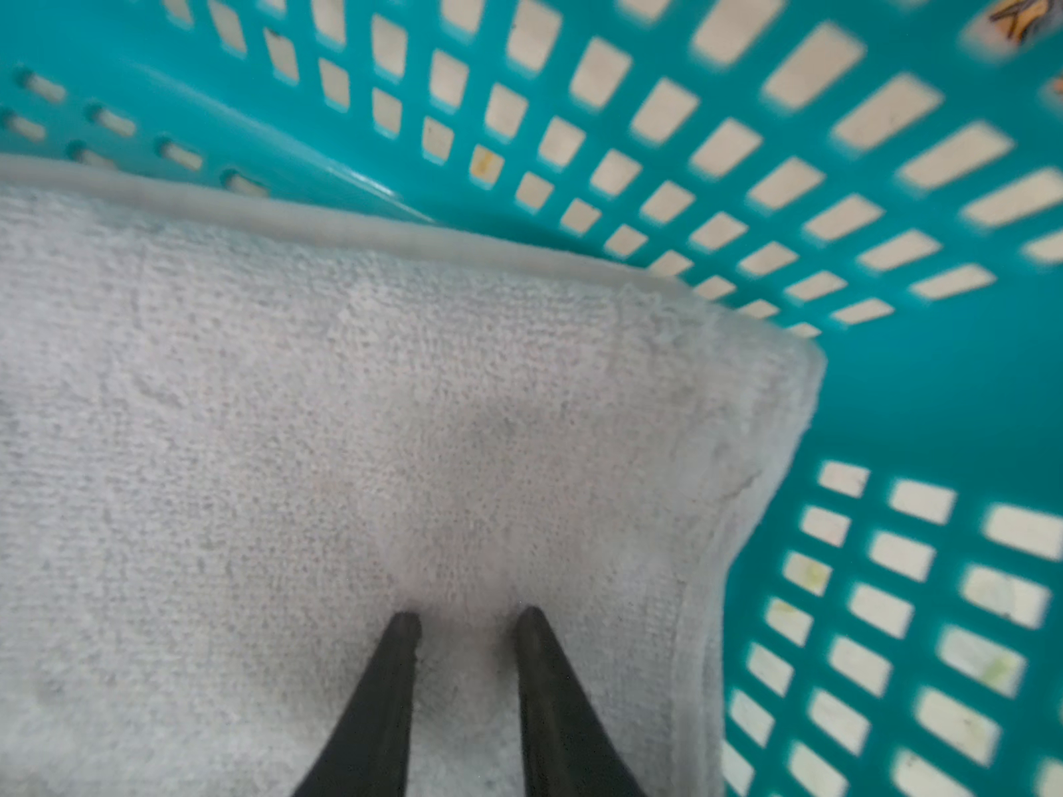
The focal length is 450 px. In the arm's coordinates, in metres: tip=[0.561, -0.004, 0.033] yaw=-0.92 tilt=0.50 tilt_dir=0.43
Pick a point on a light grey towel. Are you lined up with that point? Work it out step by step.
Light grey towel: pixel (261, 449)
Spot straight below the gripper: (465, 642)
Error right in the picture ≈ -0.042 m
Error up in the picture ≈ 0.039 m
Picture right, in the arm's axes = (cos(yaw), sin(yaw)) = (cos(-0.92), sin(-0.92)) = (0.606, -0.796)
Picture up, in the arm's axes = (-sin(yaw), cos(yaw)) = (0.796, 0.606)
Move = error right × picture right + error up × picture up = -0.042 × (0.606, -0.796) + 0.039 × (0.796, 0.606) = (0.006, 0.057) m
New position = tip + move = (0.561, -0.004) + (0.006, 0.057) = (0.567, 0.053) m
Distance to move = √(0.006² + 0.057²) = 0.057 m
Lined up (within 0.02 m)? 0.057 ≥ 0.02, so no
